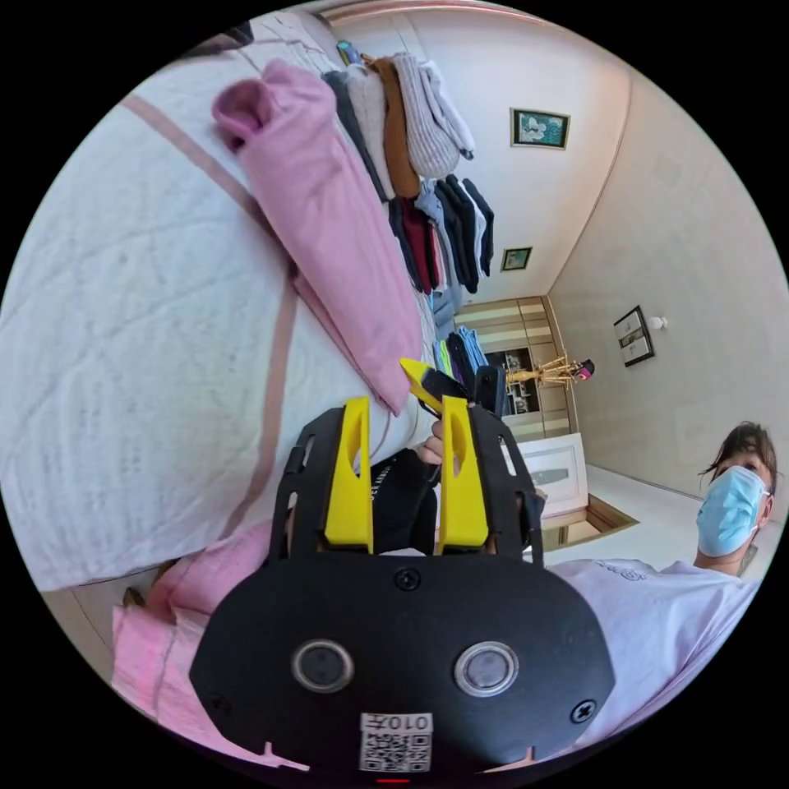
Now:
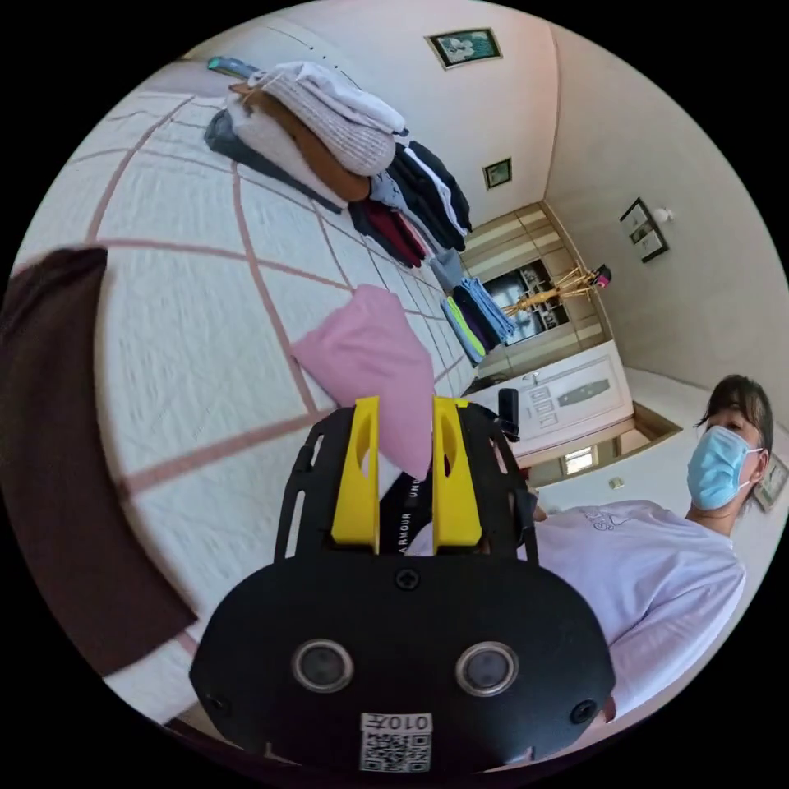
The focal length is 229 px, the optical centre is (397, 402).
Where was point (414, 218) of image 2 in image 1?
[445, 237]
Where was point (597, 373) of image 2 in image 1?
[559, 461]
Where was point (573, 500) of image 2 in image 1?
hidden
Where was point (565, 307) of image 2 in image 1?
[539, 397]
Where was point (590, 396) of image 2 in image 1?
[547, 482]
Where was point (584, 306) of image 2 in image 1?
[557, 400]
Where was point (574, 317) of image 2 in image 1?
[544, 408]
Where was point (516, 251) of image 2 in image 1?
[507, 335]
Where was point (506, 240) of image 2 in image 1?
[501, 323]
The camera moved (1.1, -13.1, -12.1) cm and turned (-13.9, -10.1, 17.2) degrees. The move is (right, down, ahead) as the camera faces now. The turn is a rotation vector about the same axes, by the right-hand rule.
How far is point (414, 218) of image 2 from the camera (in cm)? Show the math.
In image 1: (445, 237)
Lens distortion: too large to triangulate
Depth ≈ 56.8 cm
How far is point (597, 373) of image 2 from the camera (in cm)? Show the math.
In image 1: (559, 461)
Lens distortion: too large to triangulate
Depth ≈ 213.3 cm
